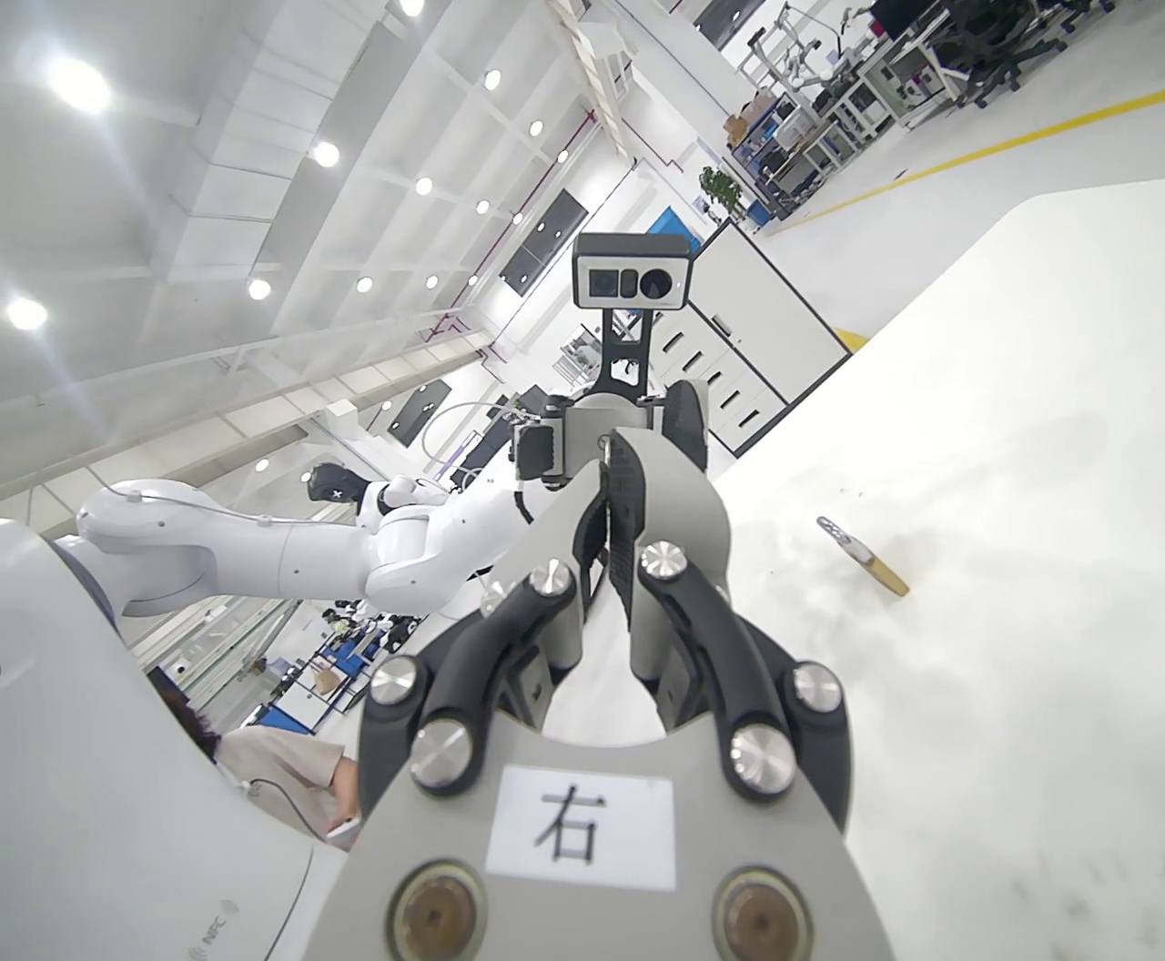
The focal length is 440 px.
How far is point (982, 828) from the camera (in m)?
0.160
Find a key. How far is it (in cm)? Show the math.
Pixel: (865, 554)
Opposite edges: (820, 516), (906, 594)
Span in the image = √((906 - 820)² + (594 - 516)²) = 116 px
Physical span ≈ 7.0 cm
Depth = focal length × physical span / span in the image = 440 × 7.0 / 116 = 26.6 cm
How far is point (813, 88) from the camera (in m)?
4.976
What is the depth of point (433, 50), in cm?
347.6
